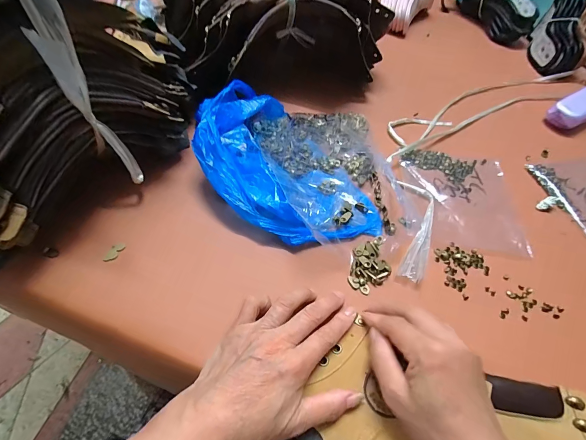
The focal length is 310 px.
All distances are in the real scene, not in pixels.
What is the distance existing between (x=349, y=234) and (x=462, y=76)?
2.061ft

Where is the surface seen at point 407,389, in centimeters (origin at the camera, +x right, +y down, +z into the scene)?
(8.1, 12.0, 22.2)

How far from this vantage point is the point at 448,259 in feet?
1.126

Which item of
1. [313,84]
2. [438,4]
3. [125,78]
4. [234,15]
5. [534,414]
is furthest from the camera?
[438,4]

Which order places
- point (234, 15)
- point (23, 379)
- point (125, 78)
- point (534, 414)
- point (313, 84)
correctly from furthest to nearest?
point (23, 379), point (313, 84), point (234, 15), point (125, 78), point (534, 414)

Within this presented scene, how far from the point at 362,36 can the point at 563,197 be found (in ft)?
1.116

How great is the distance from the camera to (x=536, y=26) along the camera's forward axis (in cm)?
62.2

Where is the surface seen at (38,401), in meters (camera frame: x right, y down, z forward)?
(-0.754, 0.537, 0.926)

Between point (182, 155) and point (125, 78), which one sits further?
point (182, 155)

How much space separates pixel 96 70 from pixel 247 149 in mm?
159

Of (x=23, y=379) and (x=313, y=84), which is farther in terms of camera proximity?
(x=23, y=379)

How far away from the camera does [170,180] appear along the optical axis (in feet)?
1.247

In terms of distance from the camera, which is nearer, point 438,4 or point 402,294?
point 402,294

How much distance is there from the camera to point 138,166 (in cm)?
35.1

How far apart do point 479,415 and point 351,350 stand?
101 millimetres

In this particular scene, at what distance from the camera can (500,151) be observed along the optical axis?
1.473ft

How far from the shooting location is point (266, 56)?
0.490 meters

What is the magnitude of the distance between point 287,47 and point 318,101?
0.097 m

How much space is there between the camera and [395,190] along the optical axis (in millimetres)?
386

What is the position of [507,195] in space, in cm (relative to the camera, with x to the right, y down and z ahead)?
(27.7, -3.2, 40.2)

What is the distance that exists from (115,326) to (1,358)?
1.031m

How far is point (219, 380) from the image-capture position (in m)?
0.235

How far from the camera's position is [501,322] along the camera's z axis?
0.310 meters
